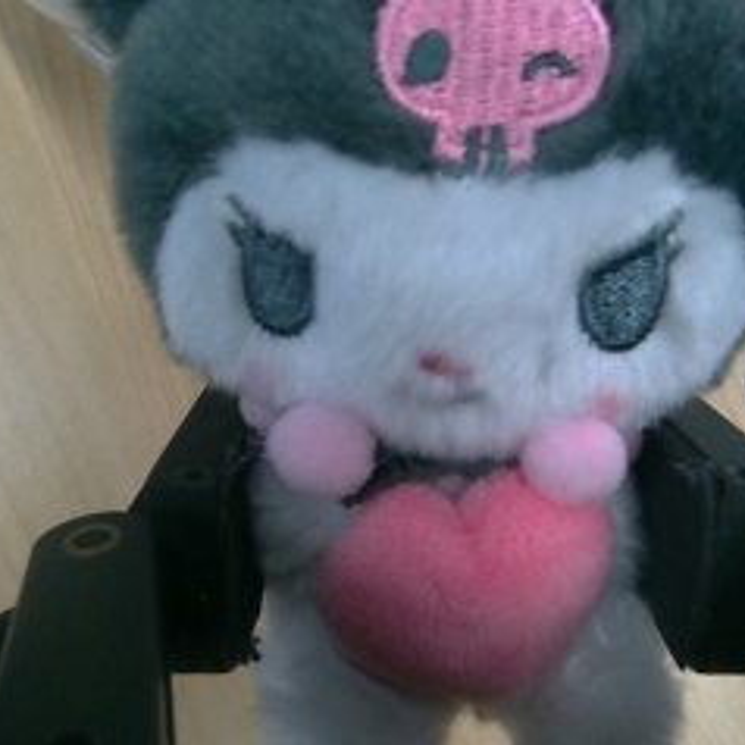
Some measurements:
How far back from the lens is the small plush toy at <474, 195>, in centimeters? About 6.4 cm
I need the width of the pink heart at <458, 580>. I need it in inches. About 1.1 in
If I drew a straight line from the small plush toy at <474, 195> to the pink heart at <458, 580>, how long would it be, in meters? About 0.039 m
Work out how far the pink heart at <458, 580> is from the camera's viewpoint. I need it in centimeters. About 7.2 cm
